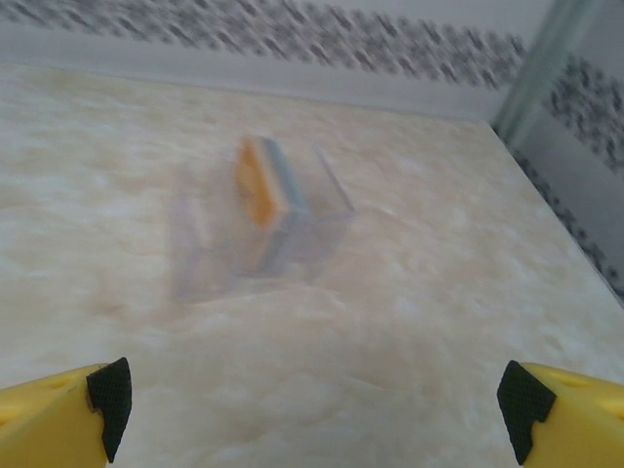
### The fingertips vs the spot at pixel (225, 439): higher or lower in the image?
higher

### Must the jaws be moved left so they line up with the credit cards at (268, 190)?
yes

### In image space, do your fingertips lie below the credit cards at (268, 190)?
yes

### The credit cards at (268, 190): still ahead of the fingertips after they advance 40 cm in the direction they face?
no

